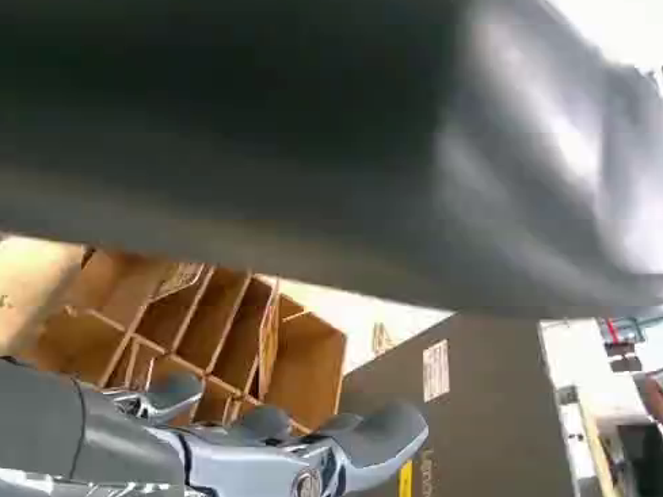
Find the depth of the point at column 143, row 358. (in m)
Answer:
About 0.334 meters.
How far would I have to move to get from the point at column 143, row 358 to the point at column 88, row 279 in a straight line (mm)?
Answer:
85 millimeters or so.
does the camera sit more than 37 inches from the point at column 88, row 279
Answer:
no
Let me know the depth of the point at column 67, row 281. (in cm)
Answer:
36.5 centimeters.
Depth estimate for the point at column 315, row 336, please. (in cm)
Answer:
It's about 45.0 centimeters away.
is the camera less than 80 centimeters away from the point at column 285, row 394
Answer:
yes
